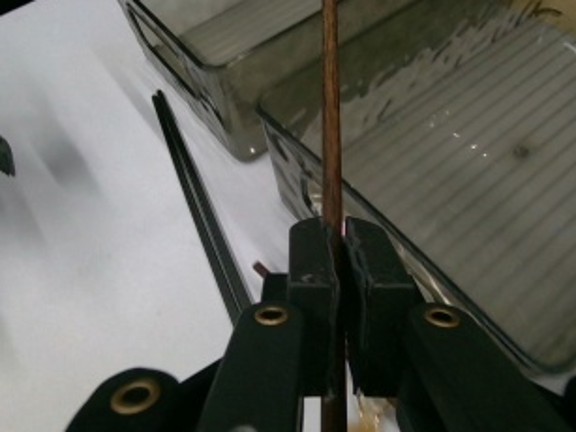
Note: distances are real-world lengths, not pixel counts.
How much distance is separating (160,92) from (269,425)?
296mm

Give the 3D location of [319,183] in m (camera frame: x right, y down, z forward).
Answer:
(0.013, -0.014, 0.169)

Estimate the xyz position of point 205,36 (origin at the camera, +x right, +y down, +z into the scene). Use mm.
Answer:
(-67, -146, 333)

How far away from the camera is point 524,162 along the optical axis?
0.779ft

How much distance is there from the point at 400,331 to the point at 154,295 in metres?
0.18

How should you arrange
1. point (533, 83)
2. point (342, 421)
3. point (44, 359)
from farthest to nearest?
1. point (533, 83)
2. point (44, 359)
3. point (342, 421)

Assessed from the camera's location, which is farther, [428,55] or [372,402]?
[428,55]

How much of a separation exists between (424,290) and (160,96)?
243 mm

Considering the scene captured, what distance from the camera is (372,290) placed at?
0.07m

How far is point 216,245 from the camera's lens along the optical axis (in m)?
0.23

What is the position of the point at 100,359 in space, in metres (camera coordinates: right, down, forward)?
(-0.097, 0.074, 0.210)

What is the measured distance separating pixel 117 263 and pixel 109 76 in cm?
17.0

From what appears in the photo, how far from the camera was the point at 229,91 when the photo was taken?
209 millimetres

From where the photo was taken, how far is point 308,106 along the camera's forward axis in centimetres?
20.8

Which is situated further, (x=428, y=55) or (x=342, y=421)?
(x=428, y=55)

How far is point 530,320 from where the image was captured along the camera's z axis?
0.19 metres

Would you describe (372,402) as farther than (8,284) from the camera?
No

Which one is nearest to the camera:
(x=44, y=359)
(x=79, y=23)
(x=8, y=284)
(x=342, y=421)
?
(x=342, y=421)

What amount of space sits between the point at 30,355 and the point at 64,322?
23 millimetres

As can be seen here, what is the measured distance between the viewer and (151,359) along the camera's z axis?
0.677 ft

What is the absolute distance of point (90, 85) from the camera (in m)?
0.32

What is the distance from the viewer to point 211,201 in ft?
0.82

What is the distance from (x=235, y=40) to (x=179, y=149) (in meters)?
0.11
